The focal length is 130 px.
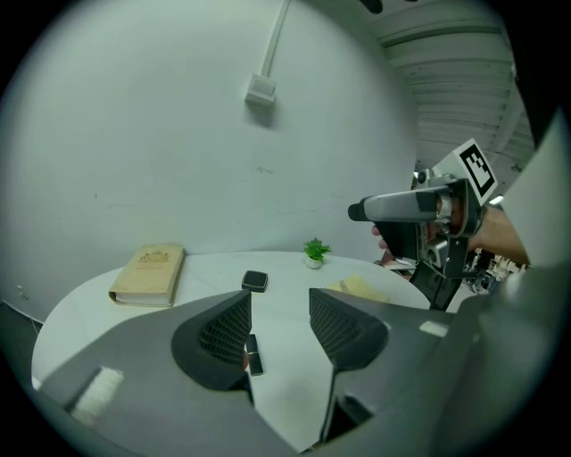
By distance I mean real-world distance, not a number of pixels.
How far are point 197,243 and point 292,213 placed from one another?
1.278 feet

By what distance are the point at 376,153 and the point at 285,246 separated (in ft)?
2.81

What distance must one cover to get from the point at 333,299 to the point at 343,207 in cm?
74.7

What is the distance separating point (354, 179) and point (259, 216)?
0.59 metres

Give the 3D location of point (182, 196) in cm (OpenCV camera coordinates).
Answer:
(-31.2, -9.5, 36.1)

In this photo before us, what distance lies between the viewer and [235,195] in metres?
0.44

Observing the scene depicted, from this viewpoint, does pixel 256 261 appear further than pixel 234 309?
Yes

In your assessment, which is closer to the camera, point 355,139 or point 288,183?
point 288,183

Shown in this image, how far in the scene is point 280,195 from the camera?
0.52 meters

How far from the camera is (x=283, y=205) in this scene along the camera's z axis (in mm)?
541

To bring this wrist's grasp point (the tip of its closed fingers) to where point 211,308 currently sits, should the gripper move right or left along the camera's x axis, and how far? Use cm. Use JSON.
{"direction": "left", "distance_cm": 4.7}

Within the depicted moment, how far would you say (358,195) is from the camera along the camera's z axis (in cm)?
76.1

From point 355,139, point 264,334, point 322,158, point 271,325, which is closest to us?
point 264,334

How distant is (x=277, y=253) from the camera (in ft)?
1.81

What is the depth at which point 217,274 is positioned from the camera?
14.70 inches

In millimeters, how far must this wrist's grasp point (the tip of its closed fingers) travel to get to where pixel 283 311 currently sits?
239

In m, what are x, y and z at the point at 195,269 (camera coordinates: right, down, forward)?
(-0.272, 0.134, 0.372)

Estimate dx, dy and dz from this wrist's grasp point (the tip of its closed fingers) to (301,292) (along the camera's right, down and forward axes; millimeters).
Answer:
(47, 137, 254)

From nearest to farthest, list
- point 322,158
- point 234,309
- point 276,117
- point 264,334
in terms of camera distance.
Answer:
point 234,309, point 264,334, point 276,117, point 322,158

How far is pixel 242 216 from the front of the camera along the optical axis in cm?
47.7

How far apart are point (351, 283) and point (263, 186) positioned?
45.5 centimetres

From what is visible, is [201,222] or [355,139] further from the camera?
[355,139]

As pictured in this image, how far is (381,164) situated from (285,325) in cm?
111.4

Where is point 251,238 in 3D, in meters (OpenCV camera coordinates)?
(-0.122, 0.047, 0.524)

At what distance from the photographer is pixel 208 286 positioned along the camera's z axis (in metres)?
0.32

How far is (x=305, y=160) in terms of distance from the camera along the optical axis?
514mm

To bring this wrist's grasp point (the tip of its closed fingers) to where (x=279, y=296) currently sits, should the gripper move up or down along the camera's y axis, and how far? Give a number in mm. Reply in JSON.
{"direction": "down", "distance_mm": 135}
